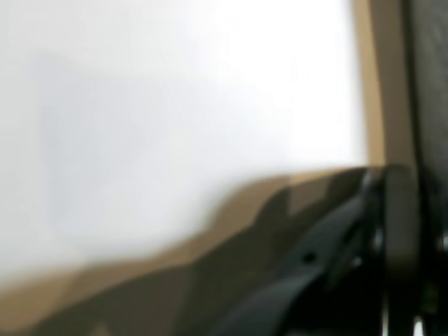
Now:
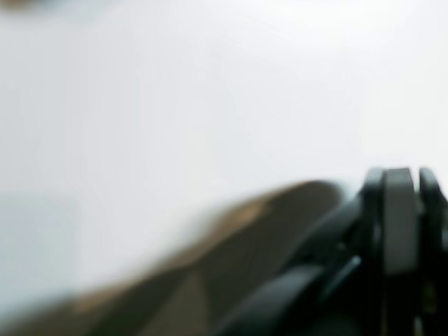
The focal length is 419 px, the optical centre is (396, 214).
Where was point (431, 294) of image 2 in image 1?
on the gripper
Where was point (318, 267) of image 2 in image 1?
on the gripper
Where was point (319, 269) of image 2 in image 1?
on the gripper
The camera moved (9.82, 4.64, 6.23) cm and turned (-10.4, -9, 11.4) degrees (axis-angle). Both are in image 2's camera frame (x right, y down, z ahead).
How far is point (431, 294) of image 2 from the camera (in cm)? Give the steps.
Same point in image 1: it moves with the camera, so can't triangulate
Estimated depth ≈ 9.8 cm
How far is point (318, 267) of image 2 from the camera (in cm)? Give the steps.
Same point in image 1: it moves with the camera, so can't triangulate
Estimated depth ≈ 8.2 cm
